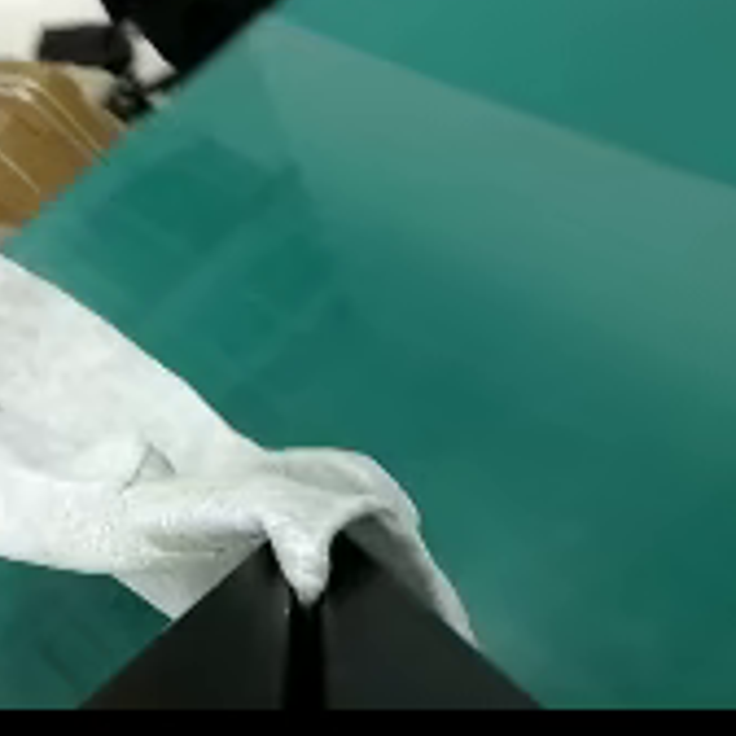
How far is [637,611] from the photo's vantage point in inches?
25.15

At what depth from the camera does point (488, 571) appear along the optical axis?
2.199 feet

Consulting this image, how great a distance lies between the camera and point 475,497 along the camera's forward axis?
70.1 centimetres

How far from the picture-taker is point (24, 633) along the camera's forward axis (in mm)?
718

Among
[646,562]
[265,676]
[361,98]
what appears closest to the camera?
[265,676]

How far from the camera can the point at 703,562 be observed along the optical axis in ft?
2.122

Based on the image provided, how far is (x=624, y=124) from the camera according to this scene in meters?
0.849

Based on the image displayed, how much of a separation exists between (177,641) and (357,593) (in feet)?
0.091

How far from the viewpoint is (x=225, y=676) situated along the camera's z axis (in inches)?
4.33

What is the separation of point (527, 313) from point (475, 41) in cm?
31.0

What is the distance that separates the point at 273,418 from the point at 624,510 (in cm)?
26.2

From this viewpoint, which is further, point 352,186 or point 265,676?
point 352,186

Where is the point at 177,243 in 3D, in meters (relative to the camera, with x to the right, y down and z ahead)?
(-0.172, -0.113, 0.900)

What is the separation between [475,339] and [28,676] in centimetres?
41.2

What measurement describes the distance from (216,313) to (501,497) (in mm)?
295

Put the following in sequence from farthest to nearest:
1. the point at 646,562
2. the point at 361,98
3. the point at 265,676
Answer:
the point at 361,98, the point at 646,562, the point at 265,676

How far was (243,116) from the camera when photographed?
0.972 meters

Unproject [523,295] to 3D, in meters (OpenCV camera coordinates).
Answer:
(0.117, -0.055, 0.782)

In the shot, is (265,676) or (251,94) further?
(251,94)

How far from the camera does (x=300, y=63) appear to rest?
992mm

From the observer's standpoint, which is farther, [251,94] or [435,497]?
[251,94]

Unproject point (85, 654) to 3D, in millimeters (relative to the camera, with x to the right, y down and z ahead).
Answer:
(-202, 206, 698)

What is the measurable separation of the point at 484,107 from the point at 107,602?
1.721ft
